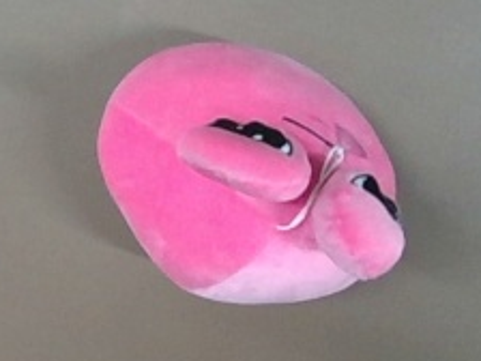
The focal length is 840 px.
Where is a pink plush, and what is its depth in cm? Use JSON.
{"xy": [250, 175], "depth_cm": 38.4}
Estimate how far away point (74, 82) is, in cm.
56.7
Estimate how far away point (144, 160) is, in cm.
47.1
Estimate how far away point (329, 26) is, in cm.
54.5
